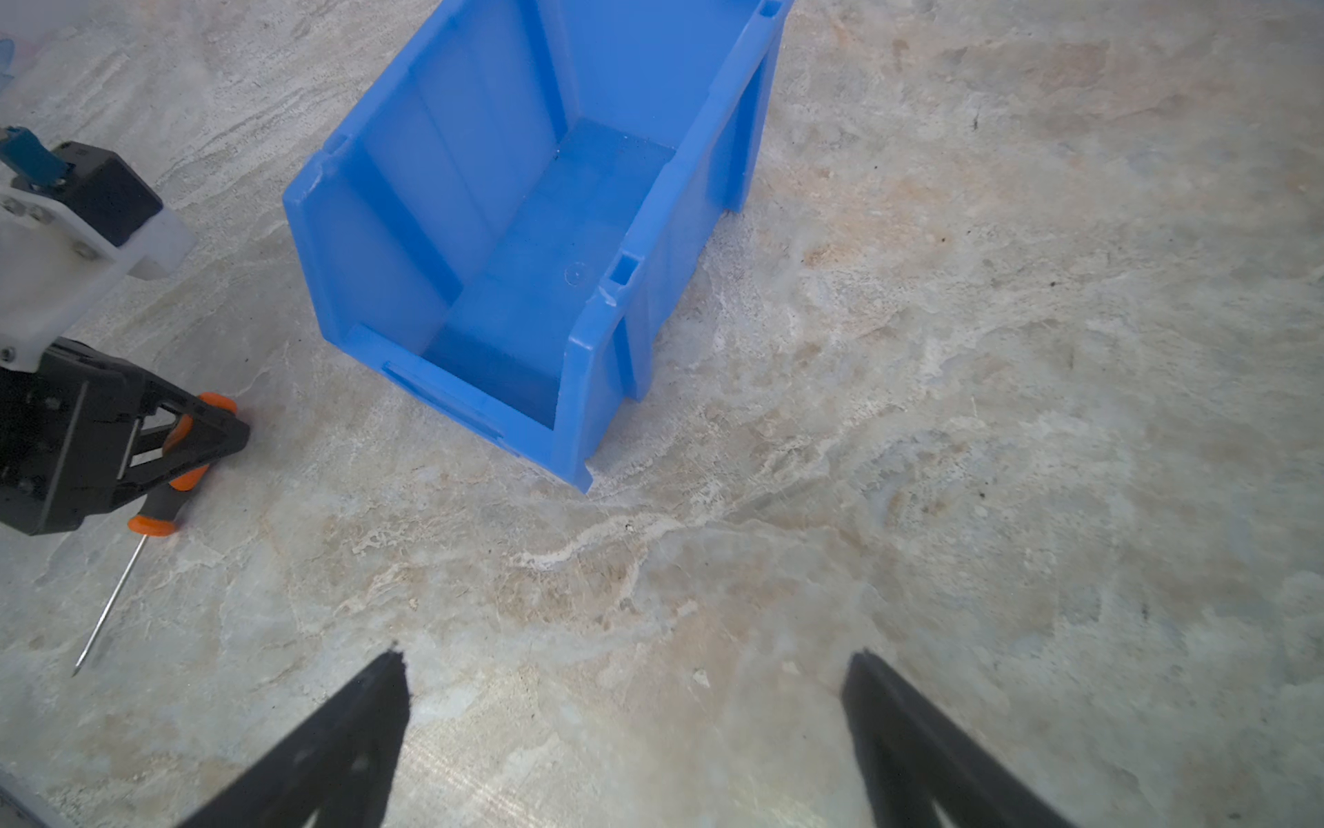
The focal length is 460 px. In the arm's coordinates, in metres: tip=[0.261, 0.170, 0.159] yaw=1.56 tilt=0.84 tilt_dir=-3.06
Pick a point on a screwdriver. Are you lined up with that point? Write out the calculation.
Screwdriver: at (154, 521)
Spot straight below the gripper: (653, 631)
Gap right in the picture ≈ -0.279 m
Gap up in the picture ≈ 0.053 m
Picture right, in the arm's axes = (cos(yaw), sin(yaw)) = (cos(1.56), sin(1.56)) = (0.011, 1.000)
Picture up, in the arm's axes = (-sin(yaw), cos(yaw)) = (-1.000, 0.011)
Move = gap right × picture right + gap up × picture up = -0.279 × (0.011, 1.000) + 0.053 × (-1.000, 0.011) = (-0.056, -0.278) m
New position = tip + move = (0.261, 0.170) + (-0.056, -0.278) = (0.205, -0.108) m
Length of the move = √((-0.056)² + (-0.278)²) = 0.284 m
Lined up (within 0.02 m)? 0.284 ≥ 0.02, so no
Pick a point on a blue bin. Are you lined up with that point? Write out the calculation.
Blue bin: at (517, 191)
Spot straight below the gripper: (653, 631)
Gap right in the picture ≈ -0.085 m
Gap up in the picture ≈ 0.253 m
Picture right, in the arm's axes = (cos(yaw), sin(yaw)) = (cos(1.56), sin(1.56)) = (0.011, 1.000)
Picture up, in the arm's axes = (-sin(yaw), cos(yaw)) = (-1.000, 0.011)
Move = gap right × picture right + gap up × picture up = -0.085 × (0.011, 1.000) + 0.253 × (-1.000, 0.011) = (-0.254, -0.082) m
New position = tip + move = (0.261, 0.170) + (-0.254, -0.082) = (0.007, 0.088) m
Length of the move = √((-0.254)² + (-0.082)²) = 0.267 m
Lined up (within 0.02 m)? 0.267 ≥ 0.02, so no
